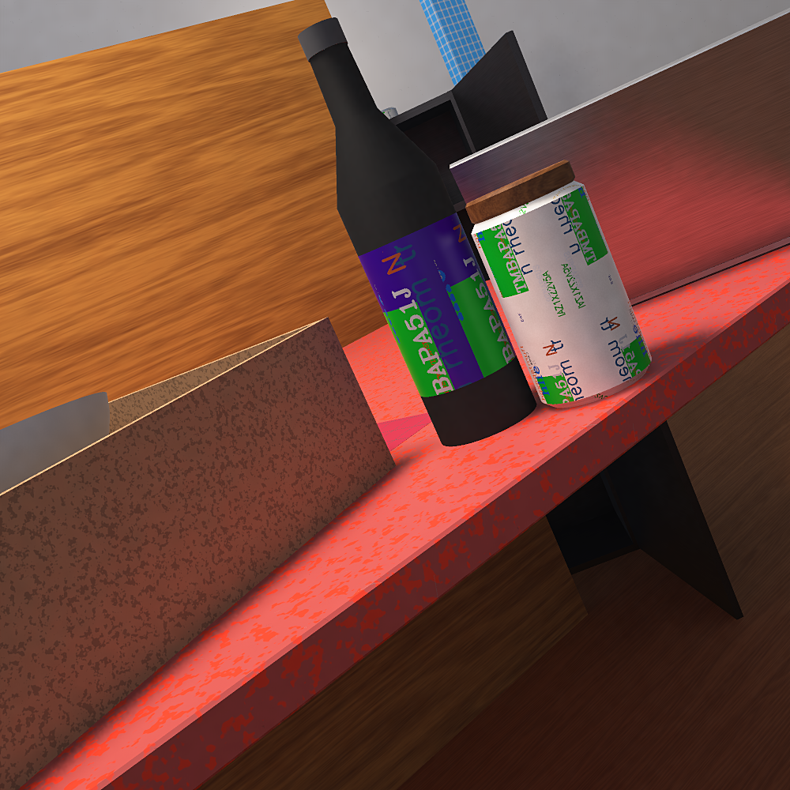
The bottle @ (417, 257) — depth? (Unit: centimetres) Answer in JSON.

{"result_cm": 59.5}

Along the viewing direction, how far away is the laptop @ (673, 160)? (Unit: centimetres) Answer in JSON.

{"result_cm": 75.4}

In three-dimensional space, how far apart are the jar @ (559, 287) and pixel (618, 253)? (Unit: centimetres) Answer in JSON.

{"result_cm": 26.0}

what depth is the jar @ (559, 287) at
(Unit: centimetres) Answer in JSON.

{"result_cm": 56.9}

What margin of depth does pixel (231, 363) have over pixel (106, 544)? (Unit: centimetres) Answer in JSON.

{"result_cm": 23.0}

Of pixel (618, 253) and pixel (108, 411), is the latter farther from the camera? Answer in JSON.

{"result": false}

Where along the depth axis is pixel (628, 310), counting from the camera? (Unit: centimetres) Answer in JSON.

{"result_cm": 59.0}

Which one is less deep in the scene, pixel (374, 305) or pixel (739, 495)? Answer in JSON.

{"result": "pixel (374, 305)"}

